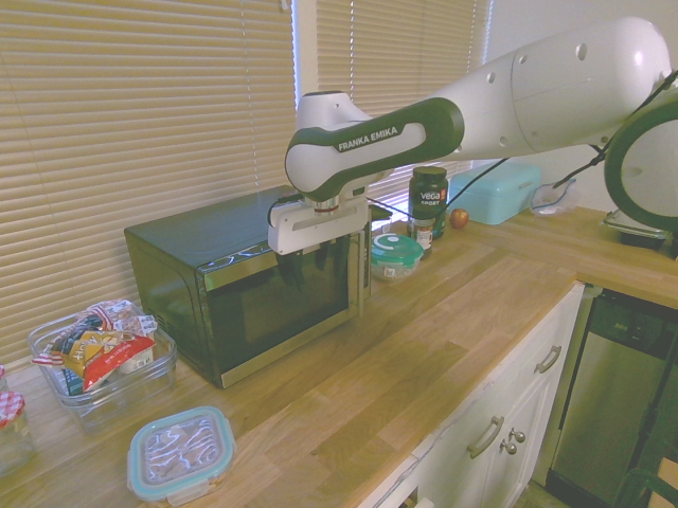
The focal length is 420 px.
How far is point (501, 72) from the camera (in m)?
0.422
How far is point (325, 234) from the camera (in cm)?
75.6
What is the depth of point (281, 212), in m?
0.687
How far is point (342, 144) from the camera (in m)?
0.510
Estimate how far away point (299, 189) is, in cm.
57.4
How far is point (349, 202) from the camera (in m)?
0.746
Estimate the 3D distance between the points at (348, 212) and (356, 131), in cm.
28.4
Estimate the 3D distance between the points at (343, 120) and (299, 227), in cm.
19.1
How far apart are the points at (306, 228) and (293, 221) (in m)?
0.029
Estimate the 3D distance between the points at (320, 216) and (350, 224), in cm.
7.4
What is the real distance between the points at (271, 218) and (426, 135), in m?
0.318
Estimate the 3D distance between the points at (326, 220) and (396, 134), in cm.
30.0
